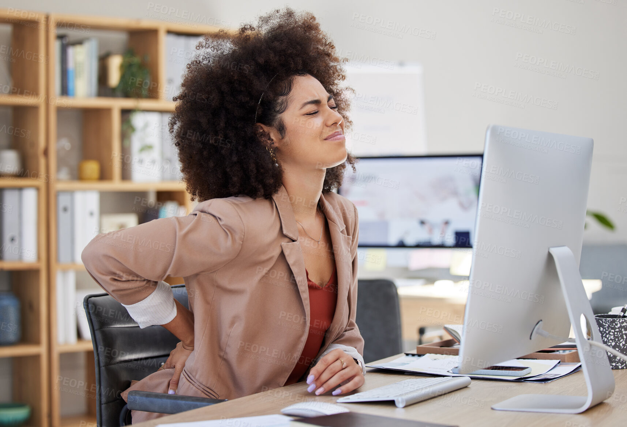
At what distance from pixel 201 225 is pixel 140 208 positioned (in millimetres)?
2310

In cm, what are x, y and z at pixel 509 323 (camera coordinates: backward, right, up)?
(-103, 35, -19)

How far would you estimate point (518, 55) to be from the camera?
3.58m

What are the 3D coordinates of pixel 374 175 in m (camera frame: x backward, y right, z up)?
(-2.95, 0.31, 0.19)

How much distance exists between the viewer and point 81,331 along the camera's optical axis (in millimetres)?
3084

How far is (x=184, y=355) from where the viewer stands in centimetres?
140

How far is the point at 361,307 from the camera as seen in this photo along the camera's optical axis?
2.10 m

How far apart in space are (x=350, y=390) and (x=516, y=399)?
321 mm

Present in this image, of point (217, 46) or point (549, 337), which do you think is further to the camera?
point (217, 46)

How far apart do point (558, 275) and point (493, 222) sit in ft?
0.72

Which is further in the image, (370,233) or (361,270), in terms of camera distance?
(361,270)

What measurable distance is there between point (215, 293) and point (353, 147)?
256 cm

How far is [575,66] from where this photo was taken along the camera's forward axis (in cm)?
345

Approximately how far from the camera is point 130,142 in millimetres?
3164

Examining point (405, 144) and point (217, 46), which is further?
point (405, 144)

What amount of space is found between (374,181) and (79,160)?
1711 mm

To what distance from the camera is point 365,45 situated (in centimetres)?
385

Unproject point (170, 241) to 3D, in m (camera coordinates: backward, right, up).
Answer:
(-1.25, -0.31, -0.06)

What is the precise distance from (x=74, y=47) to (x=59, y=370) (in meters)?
1.76

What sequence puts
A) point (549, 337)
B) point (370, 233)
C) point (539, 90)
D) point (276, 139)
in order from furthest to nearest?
point (539, 90) > point (370, 233) > point (276, 139) > point (549, 337)

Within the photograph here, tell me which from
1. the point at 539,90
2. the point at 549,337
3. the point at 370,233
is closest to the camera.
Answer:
the point at 549,337

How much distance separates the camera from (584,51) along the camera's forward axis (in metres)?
3.43

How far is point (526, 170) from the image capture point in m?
1.03
